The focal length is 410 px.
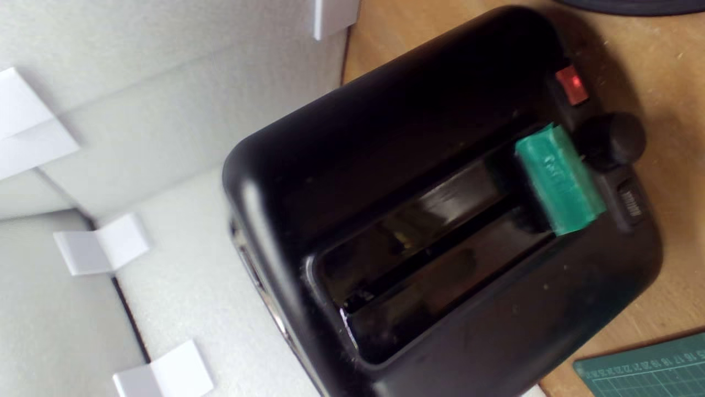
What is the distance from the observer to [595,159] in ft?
0.674

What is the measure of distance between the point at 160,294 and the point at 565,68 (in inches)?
19.15

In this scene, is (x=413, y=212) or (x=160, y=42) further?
(x=160, y=42)

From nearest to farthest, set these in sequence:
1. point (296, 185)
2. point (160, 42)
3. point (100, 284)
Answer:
point (296, 185) → point (160, 42) → point (100, 284)

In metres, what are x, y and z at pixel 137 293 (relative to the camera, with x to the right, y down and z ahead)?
(-0.252, 0.106, 0.512)

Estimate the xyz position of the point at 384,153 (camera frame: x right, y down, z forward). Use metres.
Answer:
(0.020, -0.026, 0.193)

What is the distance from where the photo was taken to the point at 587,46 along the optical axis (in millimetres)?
232

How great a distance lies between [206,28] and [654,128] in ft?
1.103

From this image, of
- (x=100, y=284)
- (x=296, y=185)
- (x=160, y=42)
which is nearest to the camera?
(x=296, y=185)

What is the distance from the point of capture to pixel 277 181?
0.610 feet

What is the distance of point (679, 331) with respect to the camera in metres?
0.253

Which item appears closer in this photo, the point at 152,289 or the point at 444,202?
the point at 444,202

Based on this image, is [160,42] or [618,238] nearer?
[618,238]

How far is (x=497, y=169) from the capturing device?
0.660 feet

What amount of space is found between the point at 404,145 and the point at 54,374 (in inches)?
16.33

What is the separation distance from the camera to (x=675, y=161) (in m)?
0.215

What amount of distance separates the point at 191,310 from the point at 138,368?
8.2cm

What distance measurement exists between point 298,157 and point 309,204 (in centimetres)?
2.2

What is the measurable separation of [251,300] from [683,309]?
1.372ft

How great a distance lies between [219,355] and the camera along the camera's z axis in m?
0.486

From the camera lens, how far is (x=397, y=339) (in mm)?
186

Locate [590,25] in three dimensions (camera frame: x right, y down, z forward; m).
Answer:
(0.137, -0.100, 0.225)

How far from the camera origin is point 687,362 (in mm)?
252
